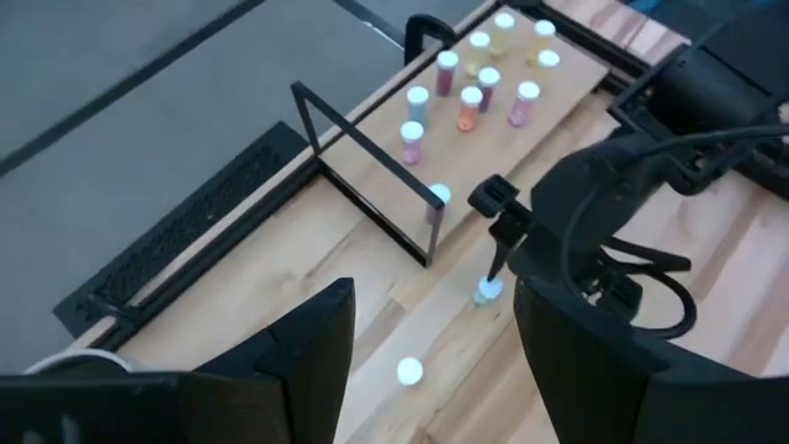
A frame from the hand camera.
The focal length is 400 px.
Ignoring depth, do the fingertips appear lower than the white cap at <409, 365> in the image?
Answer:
no
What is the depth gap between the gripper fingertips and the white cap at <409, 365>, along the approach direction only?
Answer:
9.5 inches
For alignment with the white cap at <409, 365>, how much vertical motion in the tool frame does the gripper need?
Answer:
down by 8.6 inches
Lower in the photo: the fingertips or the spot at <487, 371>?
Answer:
the spot at <487, 371>
